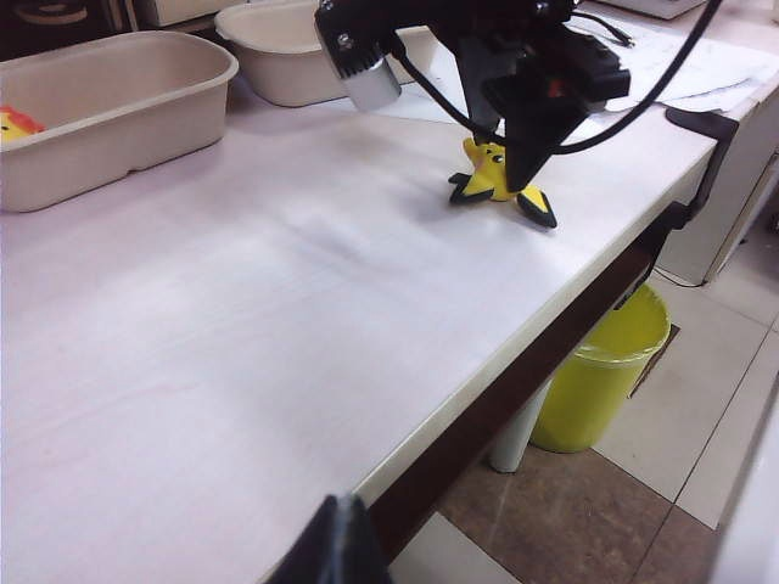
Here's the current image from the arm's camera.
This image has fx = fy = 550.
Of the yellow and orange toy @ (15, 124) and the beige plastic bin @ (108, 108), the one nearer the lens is the yellow and orange toy.
